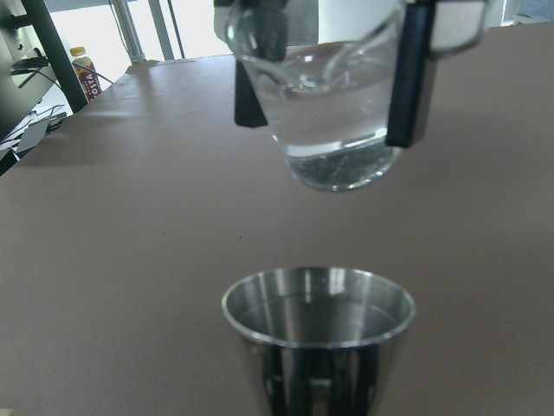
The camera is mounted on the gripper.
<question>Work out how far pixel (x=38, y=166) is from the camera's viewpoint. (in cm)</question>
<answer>67.6</answer>
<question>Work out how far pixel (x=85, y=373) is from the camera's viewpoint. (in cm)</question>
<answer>33.7</answer>
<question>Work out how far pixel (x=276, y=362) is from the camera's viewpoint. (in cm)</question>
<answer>8.9</answer>
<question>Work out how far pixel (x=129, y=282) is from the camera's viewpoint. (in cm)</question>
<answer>42.0</answer>
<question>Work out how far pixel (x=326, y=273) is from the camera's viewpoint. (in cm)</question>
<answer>12.9</answer>
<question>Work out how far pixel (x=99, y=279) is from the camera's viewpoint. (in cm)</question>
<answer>43.0</answer>
